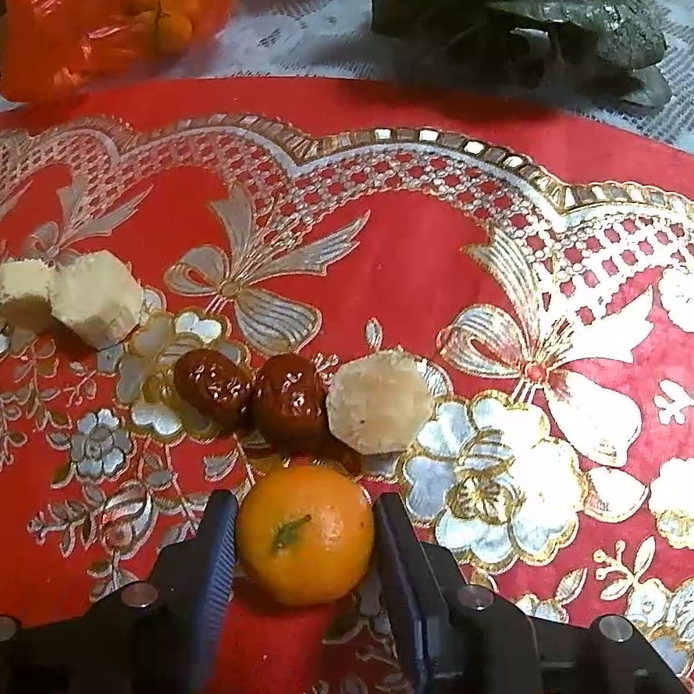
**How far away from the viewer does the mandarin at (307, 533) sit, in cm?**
10 cm, roughly.

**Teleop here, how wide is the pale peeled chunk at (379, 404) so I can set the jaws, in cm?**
I'd put it at 3 cm.

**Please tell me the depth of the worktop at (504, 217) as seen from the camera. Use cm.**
15 cm.

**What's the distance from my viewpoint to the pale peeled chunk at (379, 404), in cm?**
Looks like 12 cm.

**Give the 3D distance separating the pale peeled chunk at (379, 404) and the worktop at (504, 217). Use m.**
I get 0.09 m.

